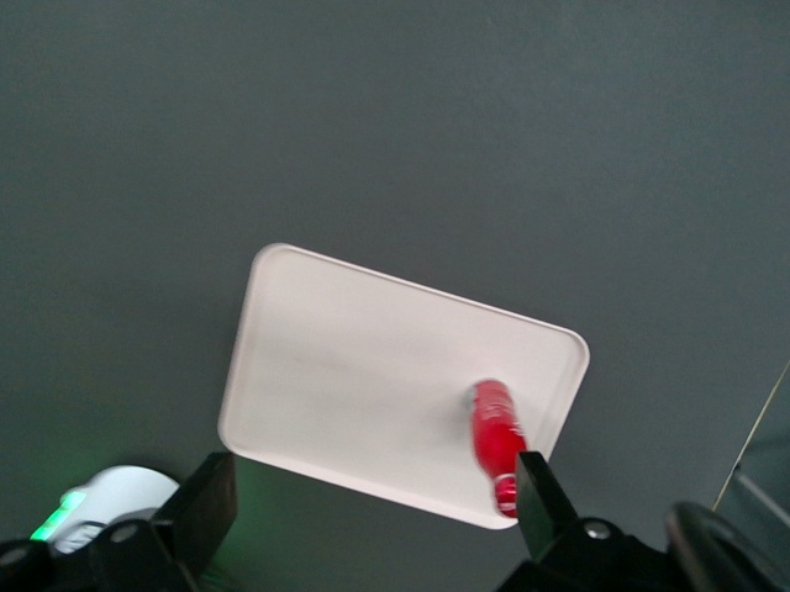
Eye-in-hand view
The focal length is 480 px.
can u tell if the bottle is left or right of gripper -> Right.
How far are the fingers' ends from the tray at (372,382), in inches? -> 15.0 inches.
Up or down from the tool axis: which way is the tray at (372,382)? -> Down.
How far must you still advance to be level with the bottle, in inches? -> 9.5 inches.
